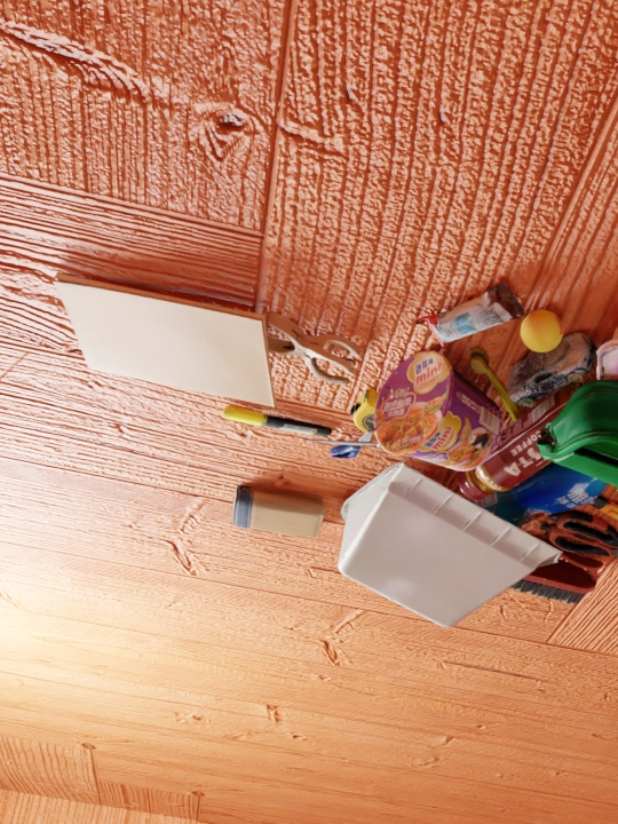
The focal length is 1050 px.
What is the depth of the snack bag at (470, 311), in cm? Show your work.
Edge pixels: (433, 334), (517, 297)
Actual size parallel to the image plane ≈ 8.7 cm
Size in pixels = √((517 - 433)² + (334 - 297)²) = 92 px
Distance = focal length · actual size / size in pixels = 1050 · 8.7 / 92 = 99.3 cm
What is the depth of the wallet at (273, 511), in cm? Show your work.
Edge pixels: (233, 506), (323, 520)
Actual size parallel to the image plane ≈ 11.6 cm
Size in pixels = √((323 - 233)² + (520 - 506)²) = 91 px
Distance = focal length · actual size / size in pixels = 1050 · 11.6 / 91 = 133.8 cm
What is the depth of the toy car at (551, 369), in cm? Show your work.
Edge pixels: (507, 391), (595, 348)
Actual size parallel to the image plane ≈ 9.6 cm
Size in pixels = √((595 - 507)² + (391 - 348)²) = 98 px
Distance = focal length · actual size / size in pixels = 1050 · 9.6 / 98 = 102.9 cm
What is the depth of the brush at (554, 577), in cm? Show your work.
Edge pixels: (511, 587), (602, 564)
Actual size parallel to the image plane ≈ 12.2 cm
Size in pixels = √((602 - 511)² + (587 - 564)²) = 94 px
Distance = focal length · actual size / size in pixels = 1050 · 12.2 / 94 = 136.3 cm
